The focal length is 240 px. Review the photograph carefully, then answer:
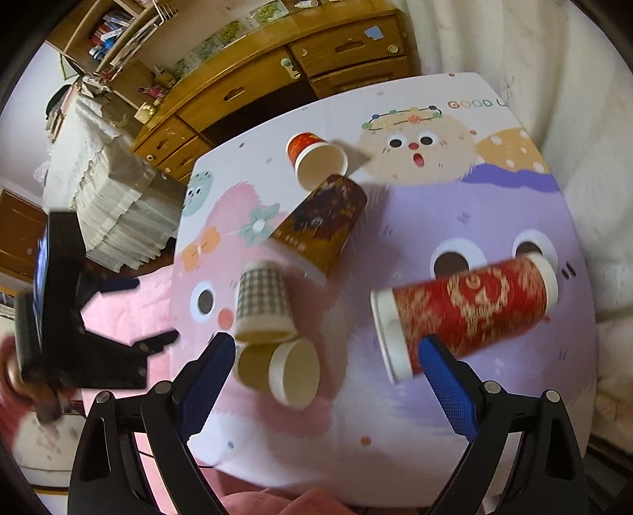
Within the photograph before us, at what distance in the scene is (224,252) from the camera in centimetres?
37.4

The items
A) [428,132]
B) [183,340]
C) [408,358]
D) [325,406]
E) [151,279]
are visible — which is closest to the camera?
[408,358]

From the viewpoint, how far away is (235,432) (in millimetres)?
287

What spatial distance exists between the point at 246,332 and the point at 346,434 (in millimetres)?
164

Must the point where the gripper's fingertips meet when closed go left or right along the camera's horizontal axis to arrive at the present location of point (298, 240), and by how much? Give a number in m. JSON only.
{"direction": "left", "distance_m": 0.028}

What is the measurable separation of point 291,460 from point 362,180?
38.7cm

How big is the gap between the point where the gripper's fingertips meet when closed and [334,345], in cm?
14.8

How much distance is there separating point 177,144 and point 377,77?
84.9 centimetres

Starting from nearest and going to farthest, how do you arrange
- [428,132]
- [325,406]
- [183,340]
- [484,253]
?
[484,253] < [325,406] < [428,132] < [183,340]

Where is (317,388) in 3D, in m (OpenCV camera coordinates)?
(-0.011, 0.133, 0.258)

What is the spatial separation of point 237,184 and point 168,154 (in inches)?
31.72

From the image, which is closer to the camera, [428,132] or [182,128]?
[428,132]

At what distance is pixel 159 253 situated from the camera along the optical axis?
1.51 meters

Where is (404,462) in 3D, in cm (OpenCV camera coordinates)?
(8.8, 21.5, 20.1)

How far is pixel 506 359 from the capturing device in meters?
0.19

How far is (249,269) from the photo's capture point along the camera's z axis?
10.77 inches

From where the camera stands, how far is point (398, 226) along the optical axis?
27.6cm

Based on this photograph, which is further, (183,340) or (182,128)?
(182,128)

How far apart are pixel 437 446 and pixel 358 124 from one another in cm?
45.9

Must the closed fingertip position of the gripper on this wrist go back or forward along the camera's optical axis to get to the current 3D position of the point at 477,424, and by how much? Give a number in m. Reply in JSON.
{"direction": "back", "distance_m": 0.072}

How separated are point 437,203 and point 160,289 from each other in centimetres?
75.0

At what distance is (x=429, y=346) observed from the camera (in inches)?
4.09

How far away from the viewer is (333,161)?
11.50 inches

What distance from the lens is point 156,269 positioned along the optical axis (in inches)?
59.55

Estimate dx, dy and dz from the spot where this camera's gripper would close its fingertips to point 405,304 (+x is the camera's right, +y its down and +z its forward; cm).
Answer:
(5.9, -1.2, 4.8)

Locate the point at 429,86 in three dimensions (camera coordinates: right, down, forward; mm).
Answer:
(183, -331, 312)

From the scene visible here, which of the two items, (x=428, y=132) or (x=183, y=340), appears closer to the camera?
(x=428, y=132)
